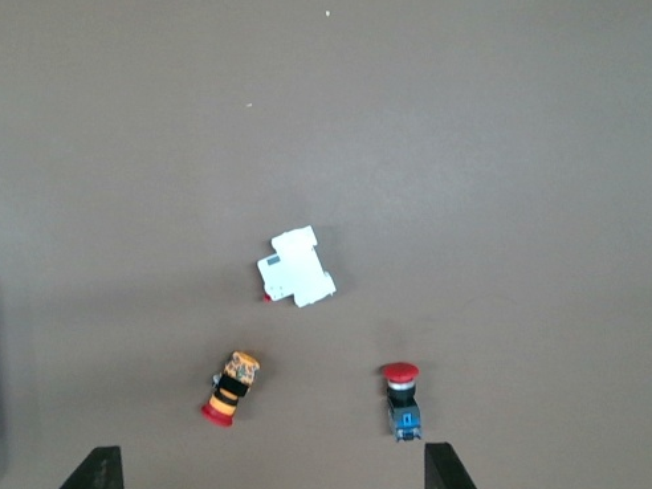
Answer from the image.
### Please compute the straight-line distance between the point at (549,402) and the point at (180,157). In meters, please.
Approximately 0.496 m.

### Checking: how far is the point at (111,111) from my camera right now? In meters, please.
The camera is 0.547 m from the point at (111,111).

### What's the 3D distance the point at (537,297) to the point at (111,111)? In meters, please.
Roughly 0.509 m.

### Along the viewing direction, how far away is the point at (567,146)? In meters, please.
Roughly 0.572 m.

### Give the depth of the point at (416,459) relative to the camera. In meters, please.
I'd say 0.580 m.

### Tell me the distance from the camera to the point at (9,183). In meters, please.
The camera is 0.545 m from the point at (9,183).

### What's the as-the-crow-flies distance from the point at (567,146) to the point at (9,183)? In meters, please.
Best guess: 0.609 m.

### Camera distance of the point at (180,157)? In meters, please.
About 0.553 m from the camera.

